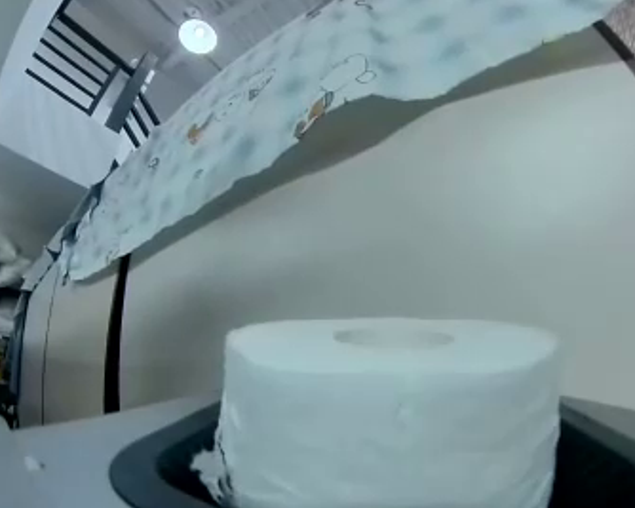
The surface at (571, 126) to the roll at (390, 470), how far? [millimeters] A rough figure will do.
Approximately 258 millimeters
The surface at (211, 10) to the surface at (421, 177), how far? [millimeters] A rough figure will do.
Approximately 4349 millimeters
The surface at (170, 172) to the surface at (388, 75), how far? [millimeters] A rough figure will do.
Approximately 475 millimeters
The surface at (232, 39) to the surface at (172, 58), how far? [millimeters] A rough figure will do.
Approximately 869 millimeters
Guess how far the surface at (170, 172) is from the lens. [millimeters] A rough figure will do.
Approximately 564 millimeters
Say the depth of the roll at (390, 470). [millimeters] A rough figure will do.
Approximately 53 millimeters
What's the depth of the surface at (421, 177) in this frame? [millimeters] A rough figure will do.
Approximately 232 millimeters
